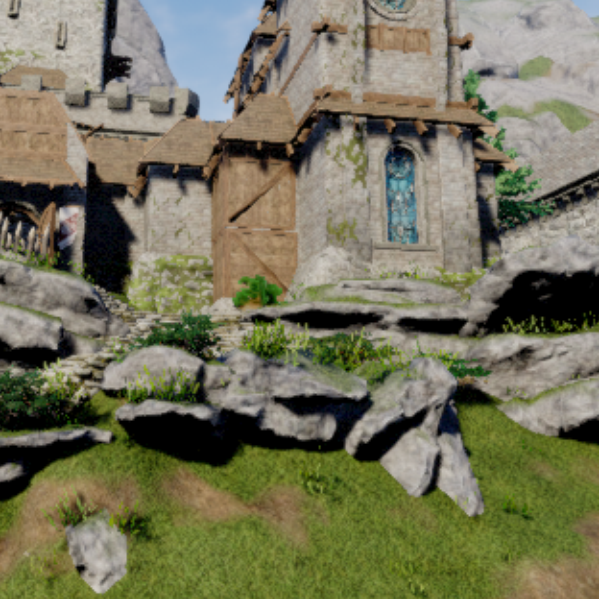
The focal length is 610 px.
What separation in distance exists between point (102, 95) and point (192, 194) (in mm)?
19554

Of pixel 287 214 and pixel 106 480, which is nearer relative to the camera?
pixel 106 480

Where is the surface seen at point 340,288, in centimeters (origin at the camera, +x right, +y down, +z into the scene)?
(121, -39, 2113)

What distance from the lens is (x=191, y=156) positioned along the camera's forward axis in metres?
27.6

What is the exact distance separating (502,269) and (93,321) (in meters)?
12.5

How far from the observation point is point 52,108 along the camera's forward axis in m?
26.0

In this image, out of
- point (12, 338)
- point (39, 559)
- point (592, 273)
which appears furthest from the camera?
point (592, 273)

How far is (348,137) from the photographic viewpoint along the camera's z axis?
76.6ft

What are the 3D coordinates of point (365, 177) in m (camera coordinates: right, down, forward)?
(2.24, -4.51, 23.28)

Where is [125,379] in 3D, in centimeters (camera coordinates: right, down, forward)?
(-332, 150, 1126)

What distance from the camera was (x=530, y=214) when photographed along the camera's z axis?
38392 mm

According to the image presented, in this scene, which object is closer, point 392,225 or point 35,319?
point 35,319

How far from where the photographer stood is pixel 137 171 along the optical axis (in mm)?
27579

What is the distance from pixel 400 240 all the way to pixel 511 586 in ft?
46.5

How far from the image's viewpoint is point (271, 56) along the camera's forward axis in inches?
1176

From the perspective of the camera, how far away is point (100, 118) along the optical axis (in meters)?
41.4

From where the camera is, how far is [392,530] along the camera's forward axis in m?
11.9

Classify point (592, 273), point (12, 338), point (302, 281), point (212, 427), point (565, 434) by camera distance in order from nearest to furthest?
point (212, 427) → point (12, 338) → point (565, 434) → point (592, 273) → point (302, 281)

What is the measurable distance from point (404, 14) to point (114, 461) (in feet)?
70.2

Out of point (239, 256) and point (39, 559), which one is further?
point (239, 256)

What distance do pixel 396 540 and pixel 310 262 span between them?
12.9 metres

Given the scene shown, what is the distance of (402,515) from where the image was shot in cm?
1233

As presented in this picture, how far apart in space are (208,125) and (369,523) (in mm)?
22577
